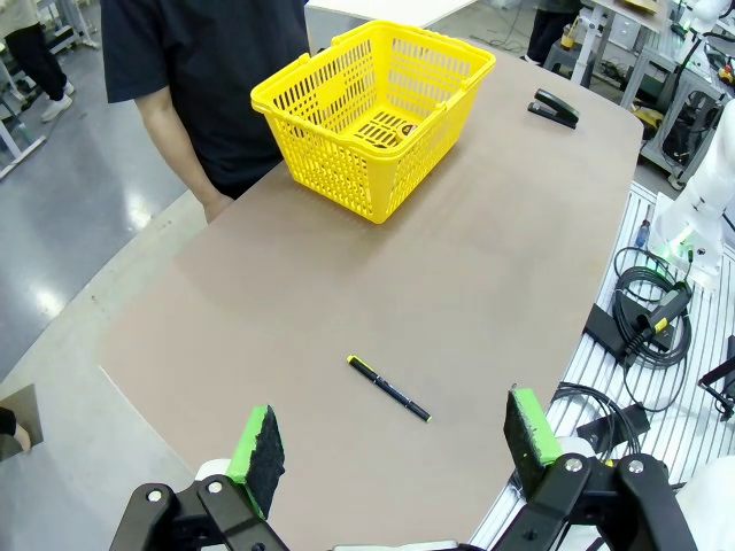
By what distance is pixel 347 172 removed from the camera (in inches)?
22.37

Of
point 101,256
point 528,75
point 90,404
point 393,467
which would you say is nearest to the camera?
point 393,467

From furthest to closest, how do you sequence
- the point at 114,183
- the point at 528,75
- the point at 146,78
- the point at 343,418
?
the point at 114,183 → the point at 528,75 → the point at 146,78 → the point at 343,418

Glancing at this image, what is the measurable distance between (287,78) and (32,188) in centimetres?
253.0

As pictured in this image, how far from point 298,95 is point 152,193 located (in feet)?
5.52

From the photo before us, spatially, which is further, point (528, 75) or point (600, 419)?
point (528, 75)

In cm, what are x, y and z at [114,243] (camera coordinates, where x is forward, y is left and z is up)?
(179.0, 123.6, 17.2)

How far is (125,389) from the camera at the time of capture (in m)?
0.52

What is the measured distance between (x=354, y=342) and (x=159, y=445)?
113.0cm

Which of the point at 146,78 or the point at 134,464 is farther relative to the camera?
the point at 134,464

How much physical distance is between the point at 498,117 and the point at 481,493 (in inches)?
28.88

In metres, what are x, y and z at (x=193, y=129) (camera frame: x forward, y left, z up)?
(0.765, 0.351, 0.306)

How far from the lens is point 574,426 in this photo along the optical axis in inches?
24.59

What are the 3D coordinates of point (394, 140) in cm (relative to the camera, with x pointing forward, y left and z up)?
(76.9, -5.6, 26.5)

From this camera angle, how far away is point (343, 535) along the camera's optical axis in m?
0.43

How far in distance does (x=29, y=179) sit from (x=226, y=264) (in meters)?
2.61

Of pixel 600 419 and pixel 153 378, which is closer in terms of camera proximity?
pixel 153 378

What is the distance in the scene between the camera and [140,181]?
2.02 metres

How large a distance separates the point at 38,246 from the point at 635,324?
259.6 centimetres

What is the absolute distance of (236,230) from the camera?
0.66 metres

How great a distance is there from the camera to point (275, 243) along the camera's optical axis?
2.129ft

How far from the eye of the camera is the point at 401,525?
0.43 meters

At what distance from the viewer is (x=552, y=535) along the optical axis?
2.60 inches
